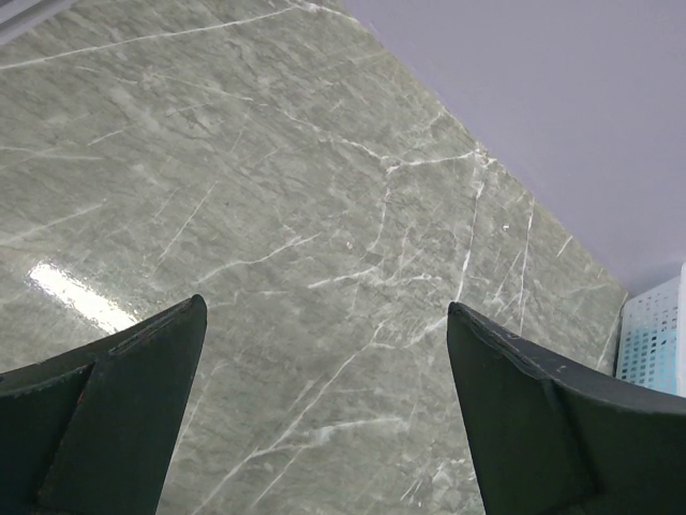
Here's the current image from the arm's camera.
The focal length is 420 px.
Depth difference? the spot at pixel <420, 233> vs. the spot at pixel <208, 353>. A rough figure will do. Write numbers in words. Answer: One hundred forty-nine millimetres
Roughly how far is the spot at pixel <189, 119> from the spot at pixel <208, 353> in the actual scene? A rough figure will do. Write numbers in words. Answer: Two hundred ten millimetres
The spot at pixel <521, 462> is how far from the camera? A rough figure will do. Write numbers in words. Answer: Eighty-seven millimetres
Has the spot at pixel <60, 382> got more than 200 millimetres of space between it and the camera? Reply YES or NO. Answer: NO
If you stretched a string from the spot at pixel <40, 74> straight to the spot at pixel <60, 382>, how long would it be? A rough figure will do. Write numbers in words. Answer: Three hundred fifty-six millimetres
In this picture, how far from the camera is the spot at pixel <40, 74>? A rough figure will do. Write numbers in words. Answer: Three hundred twenty-seven millimetres
